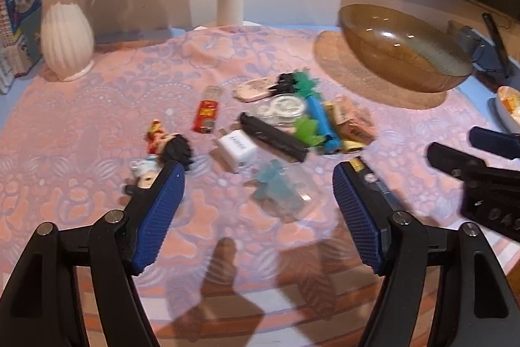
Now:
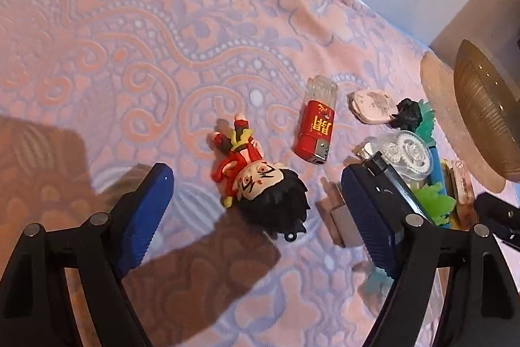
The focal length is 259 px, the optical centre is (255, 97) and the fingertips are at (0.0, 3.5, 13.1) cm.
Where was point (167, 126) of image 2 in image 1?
[124, 138]
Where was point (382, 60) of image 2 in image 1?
[263, 57]
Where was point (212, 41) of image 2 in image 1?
[142, 92]
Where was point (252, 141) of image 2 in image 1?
[160, 128]
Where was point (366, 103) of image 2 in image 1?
[245, 89]
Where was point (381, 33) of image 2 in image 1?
[264, 39]
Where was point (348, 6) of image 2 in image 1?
[235, 33]
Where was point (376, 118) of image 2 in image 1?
[254, 96]
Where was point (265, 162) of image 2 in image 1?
[163, 133]
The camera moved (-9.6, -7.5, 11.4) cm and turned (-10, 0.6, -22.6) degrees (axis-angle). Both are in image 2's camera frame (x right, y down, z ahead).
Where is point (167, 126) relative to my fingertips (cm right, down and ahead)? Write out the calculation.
Same point in image 1: (124, 138)
Lens distortion: large, but it mostly cancels out here
Without the rotation = (124, 138) rotated by (10, -0.6, 22.6) degrees = (123, 39)
Shift in y = 39 - 126 = -87 px
Pixels from centre = 39 - 97 = -58 px
Depth = (focal length * move down - pixels from centre * move ahead) / shift = (259 * (-7.5) - (-58) * 11.4) / (-87) = (-1942.5 - (-661.2)) / (-87) = -1281.3 / (-87) = 14.7 cm
Right of the camera: about -5.2 cm
Down from the camera: about 1.7 cm
Offset = (right, down, depth) - fingertips = (-5.2, 1.7, 14.7) - (0.0, 3.5, 13.1) = (-5.2, -1.8, 1.6) cm
Would the fingertips close on that exact spot? no
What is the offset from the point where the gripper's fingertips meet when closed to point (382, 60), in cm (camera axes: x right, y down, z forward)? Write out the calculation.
Same point in image 1: (263, 57)
Lens distortion: too large to triangulate
Estimated depth: about 26.1 cm
Right of the camera: about 14.0 cm
Down from the camera: about -4.2 cm
Offset = (right, down, depth) - fingertips = (14.0, -4.2, 26.1) - (0.0, 3.5, 13.1) = (14.0, -7.7, 13.0) cm
Would the fingertips close on that exact spot? no
